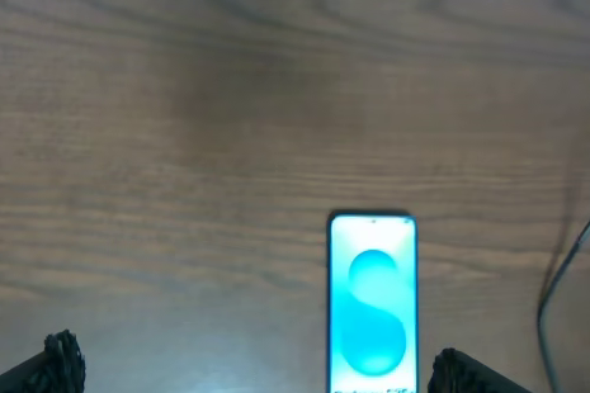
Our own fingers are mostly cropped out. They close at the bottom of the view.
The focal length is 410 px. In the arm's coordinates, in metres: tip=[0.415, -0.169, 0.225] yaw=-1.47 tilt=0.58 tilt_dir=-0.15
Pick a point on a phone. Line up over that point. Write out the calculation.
Phone: pixel (371, 235)
Where the gripper would land: (207, 301)
Offset right in the picture ≈ 0.131 m
Offset up in the picture ≈ 0.053 m
Picture right, in the arm's axes = (cos(yaw), sin(yaw)) = (cos(-1.47), sin(-1.47)) = (0.101, -0.995)
Picture up, in the arm's axes = (-sin(yaw), cos(yaw)) = (0.995, 0.101)
Move = offset right × picture right + offset up × picture up = 0.131 × (0.101, -0.995) + 0.053 × (0.995, 0.101) = (0.066, -0.125) m
New position = tip + move = (0.415, -0.169) + (0.066, -0.125) = (0.481, -0.294) m
Distance to move = √(0.066² + (-0.125)²) = 0.141 m
Lined up to begin with (within 0.02 m)? 0.141 ≥ 0.02, so no
